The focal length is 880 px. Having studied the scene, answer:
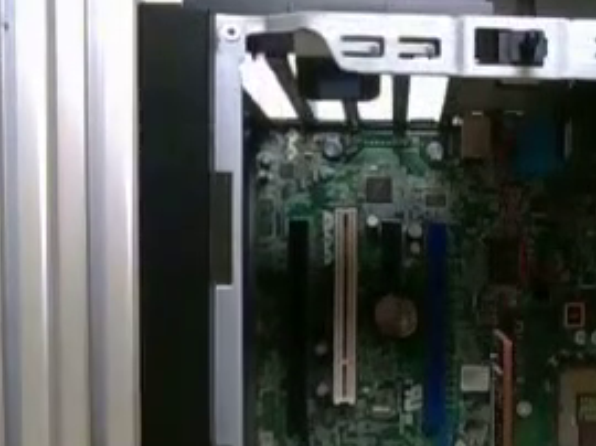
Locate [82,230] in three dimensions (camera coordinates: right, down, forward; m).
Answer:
(-0.097, 0.005, 0.423)

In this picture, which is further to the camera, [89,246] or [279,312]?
[89,246]

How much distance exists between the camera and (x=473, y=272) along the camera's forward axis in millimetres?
389

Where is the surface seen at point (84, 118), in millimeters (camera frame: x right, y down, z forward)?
(-95, -46, 426)

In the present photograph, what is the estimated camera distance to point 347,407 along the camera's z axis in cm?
39.0

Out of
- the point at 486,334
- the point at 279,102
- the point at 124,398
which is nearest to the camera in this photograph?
the point at 279,102

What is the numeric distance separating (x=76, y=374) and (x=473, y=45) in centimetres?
26.2

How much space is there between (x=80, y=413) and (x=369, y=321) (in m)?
0.14

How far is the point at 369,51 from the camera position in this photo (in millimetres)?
242

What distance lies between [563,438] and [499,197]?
0.371 feet

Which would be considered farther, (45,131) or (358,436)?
(45,131)

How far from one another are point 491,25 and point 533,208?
164 mm

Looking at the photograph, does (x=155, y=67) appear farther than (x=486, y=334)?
No

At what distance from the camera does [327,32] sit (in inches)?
9.56

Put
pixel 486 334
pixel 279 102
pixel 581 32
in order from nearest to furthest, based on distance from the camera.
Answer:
pixel 581 32 → pixel 279 102 → pixel 486 334

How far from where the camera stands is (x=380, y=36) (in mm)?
242

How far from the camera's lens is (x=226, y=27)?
0.25 metres

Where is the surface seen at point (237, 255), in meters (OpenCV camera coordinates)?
(-0.016, 0.009, 0.249)

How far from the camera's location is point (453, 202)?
392 mm

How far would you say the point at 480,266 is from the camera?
1.276 feet

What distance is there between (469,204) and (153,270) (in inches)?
7.37

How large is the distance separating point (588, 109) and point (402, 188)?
13.8 centimetres

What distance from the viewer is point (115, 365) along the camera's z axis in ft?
1.37
